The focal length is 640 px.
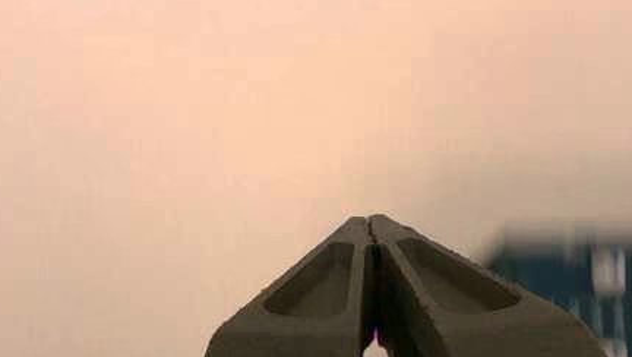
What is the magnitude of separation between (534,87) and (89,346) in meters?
0.408

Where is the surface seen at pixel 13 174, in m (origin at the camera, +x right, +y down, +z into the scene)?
(-0.236, -0.003, 0.498)

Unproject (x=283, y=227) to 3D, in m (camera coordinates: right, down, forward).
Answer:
(-0.025, 0.037, 0.499)

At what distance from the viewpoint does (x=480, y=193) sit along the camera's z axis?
0.509 m

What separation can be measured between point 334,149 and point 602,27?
27.1 centimetres

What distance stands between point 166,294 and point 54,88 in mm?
200

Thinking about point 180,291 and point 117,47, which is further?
point 117,47

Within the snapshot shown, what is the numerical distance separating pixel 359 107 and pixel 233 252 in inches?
6.29

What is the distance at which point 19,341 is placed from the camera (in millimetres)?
454

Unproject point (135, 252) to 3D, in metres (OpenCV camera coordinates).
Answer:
(-0.136, 0.055, 0.484)

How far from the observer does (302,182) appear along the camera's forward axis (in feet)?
1.679

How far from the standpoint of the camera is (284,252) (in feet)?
1.614

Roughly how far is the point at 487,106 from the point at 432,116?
49 mm

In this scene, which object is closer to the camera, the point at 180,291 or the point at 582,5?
the point at 180,291

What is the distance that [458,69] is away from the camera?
0.546m

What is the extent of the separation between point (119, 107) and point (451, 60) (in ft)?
0.941

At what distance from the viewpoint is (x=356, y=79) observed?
1.784 feet

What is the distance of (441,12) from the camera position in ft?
1.858

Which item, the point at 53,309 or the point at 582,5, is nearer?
the point at 53,309

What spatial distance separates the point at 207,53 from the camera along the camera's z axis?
54.6 cm

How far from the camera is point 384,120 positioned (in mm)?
532
